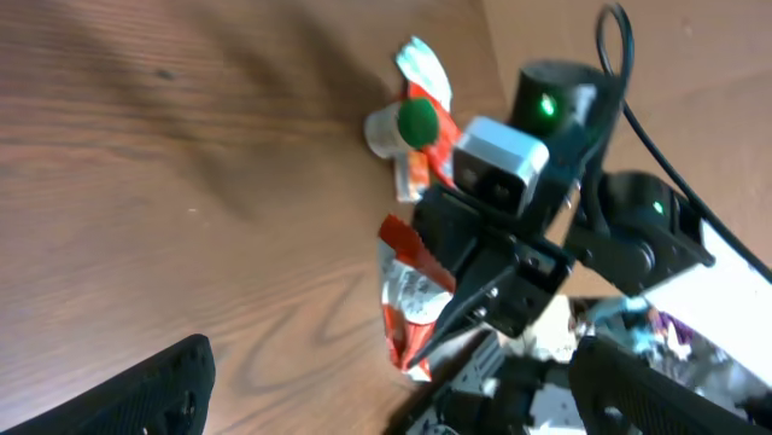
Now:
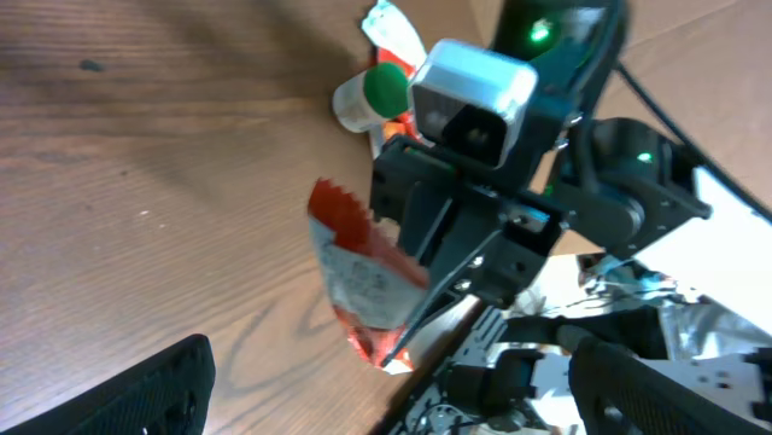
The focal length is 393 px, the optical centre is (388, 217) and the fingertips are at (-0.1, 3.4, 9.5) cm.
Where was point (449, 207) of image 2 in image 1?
[475, 244]
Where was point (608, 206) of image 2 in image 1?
[621, 246]
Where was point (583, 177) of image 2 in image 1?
[595, 222]
